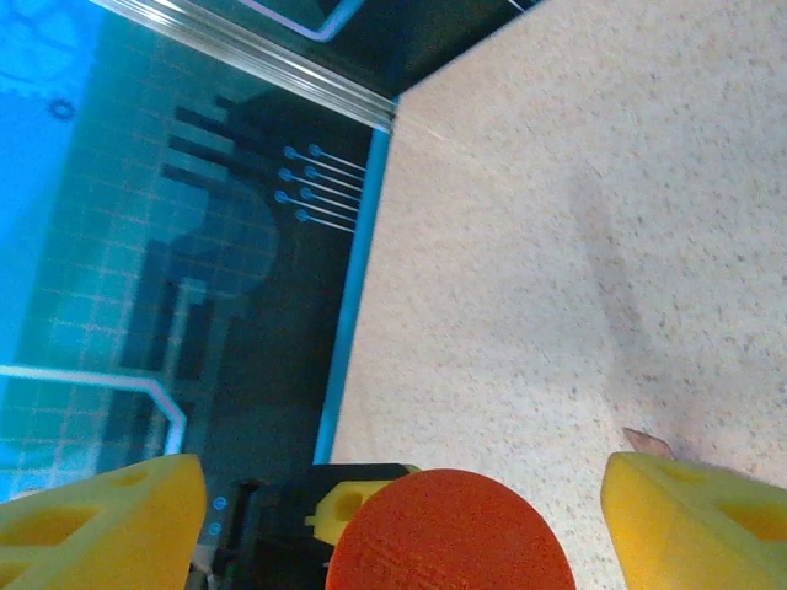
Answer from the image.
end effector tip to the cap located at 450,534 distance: 16 mm.
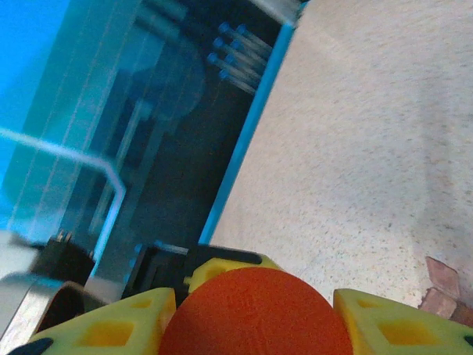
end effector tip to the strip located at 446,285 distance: 240 mm.
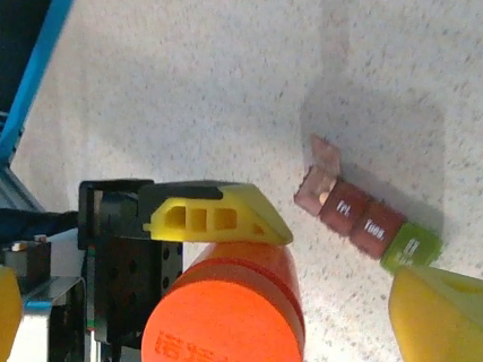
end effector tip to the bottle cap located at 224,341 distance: 51 mm.
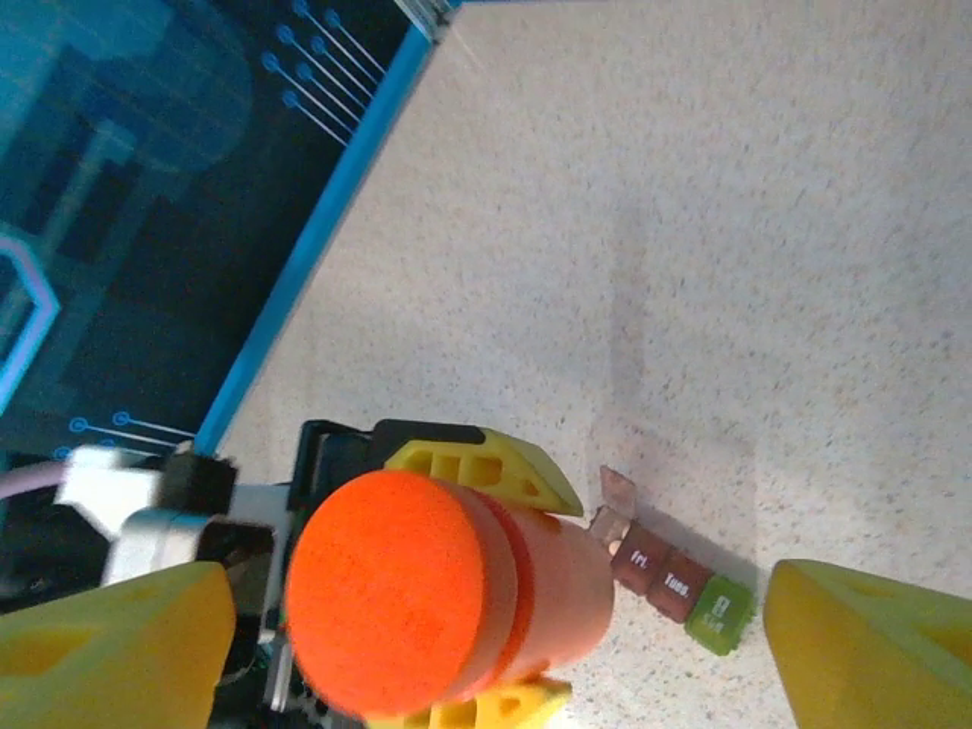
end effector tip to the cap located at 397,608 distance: 37 mm.
